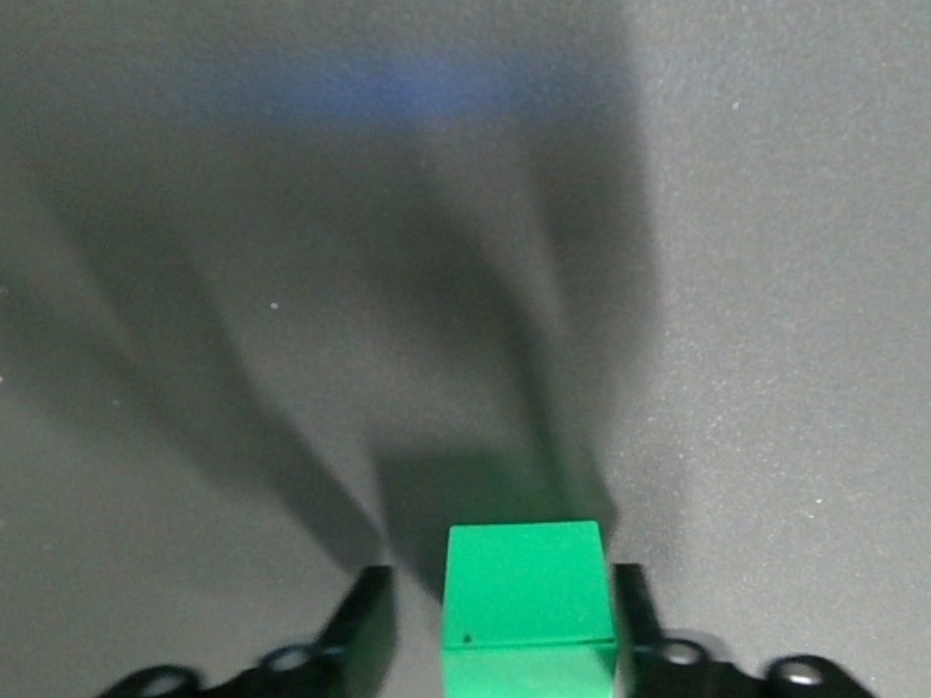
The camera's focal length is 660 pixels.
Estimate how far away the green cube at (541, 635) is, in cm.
13.0
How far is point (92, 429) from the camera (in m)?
0.14
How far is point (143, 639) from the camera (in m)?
0.17
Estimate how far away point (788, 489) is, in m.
0.16
